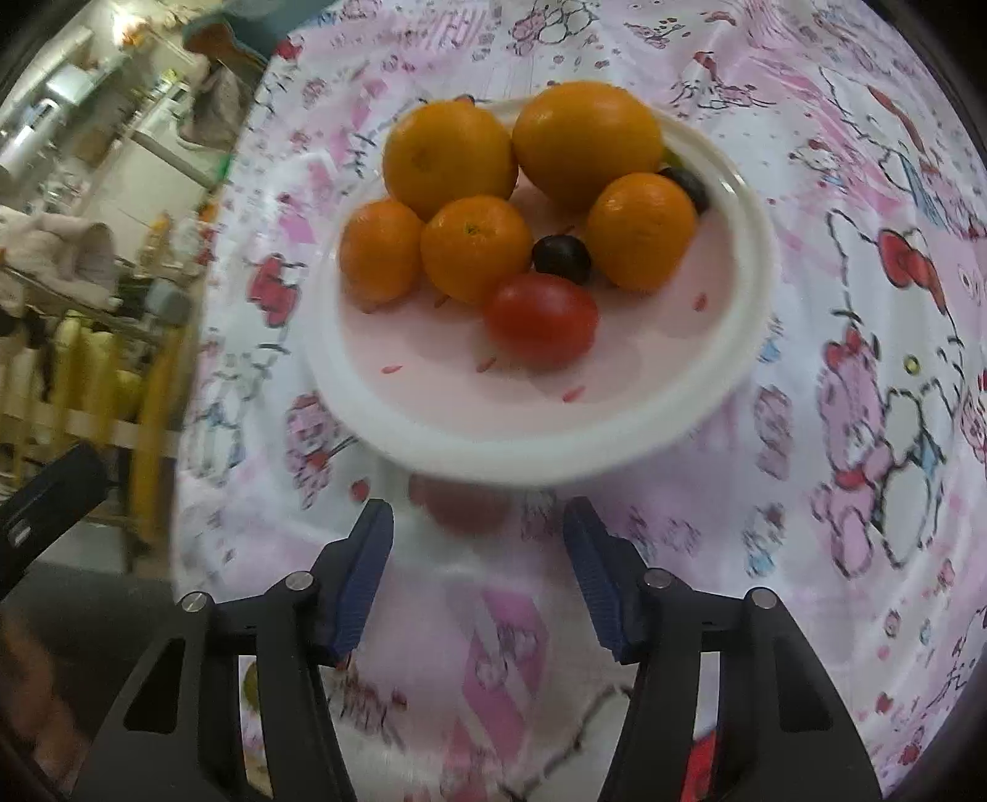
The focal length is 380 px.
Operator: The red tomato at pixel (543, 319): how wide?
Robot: About 3.7 centimeters
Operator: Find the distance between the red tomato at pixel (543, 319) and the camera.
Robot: About 11.8 centimeters
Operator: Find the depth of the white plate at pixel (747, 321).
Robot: About 9.4 centimeters
